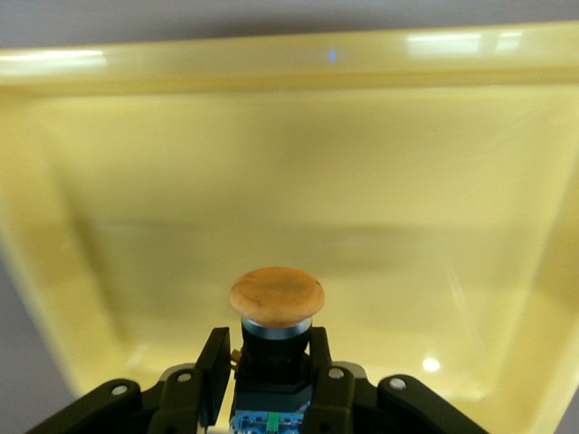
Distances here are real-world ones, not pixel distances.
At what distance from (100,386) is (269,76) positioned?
132 millimetres

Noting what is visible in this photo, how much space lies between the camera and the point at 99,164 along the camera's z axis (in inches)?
7.86

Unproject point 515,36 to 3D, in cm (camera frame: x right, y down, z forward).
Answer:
(8.5, -6.9, 13.2)

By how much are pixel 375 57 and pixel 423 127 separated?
1.77 inches

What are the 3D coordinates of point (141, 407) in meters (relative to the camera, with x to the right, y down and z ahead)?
(-0.047, 0.059, 0.108)

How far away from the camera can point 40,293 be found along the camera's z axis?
22.2 cm

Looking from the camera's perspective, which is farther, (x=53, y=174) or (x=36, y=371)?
(x=36, y=371)

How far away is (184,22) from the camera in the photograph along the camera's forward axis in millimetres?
158

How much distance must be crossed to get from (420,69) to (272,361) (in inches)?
5.18

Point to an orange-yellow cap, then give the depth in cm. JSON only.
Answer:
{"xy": [275, 293], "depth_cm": 13.7}

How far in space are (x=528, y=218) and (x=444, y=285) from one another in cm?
5.8

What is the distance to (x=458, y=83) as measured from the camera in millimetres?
153

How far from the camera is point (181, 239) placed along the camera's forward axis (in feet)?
0.711

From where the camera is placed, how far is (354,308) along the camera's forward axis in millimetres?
224

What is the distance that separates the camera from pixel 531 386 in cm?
21.1

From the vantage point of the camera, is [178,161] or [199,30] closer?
[199,30]

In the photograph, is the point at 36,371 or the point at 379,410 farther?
the point at 36,371

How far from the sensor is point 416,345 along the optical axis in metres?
0.232
